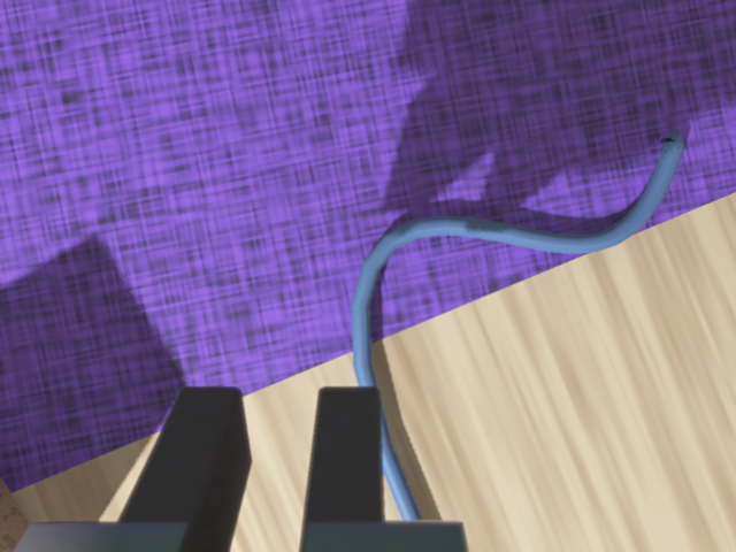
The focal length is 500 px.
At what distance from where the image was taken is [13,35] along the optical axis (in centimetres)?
15.5

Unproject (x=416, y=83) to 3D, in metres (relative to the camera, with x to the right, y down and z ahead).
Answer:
(0.016, -0.061, 0.159)

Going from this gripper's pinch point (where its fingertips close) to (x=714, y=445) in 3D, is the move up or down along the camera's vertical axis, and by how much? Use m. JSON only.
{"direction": "down", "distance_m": 0.024}

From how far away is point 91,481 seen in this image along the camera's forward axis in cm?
15.5

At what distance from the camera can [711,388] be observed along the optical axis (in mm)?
161

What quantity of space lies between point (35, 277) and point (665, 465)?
208 millimetres

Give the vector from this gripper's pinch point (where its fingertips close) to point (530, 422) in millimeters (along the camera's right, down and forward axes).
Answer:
(69, 16, 55)

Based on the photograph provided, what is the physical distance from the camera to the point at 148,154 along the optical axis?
0.156m

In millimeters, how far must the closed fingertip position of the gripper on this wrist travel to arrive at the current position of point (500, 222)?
91

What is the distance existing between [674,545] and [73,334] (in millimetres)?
202

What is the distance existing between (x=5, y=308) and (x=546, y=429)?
0.174 meters

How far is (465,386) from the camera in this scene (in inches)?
6.24

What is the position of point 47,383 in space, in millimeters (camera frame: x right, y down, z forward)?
(-99, 33, 155)

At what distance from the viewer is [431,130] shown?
0.521ft

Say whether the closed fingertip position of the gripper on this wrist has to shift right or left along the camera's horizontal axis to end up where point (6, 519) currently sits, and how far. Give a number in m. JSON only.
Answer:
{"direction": "left", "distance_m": 0.089}

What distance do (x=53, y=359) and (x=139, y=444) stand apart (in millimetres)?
37

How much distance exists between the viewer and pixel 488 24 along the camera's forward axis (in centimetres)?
16.0

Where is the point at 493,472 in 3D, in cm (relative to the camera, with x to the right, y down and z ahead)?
(4.0, 6.2, 15.9)

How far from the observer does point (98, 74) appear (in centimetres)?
15.6

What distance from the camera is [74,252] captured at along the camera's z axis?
0.509 ft

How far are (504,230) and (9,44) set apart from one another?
0.536 ft

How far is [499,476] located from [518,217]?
0.271 ft
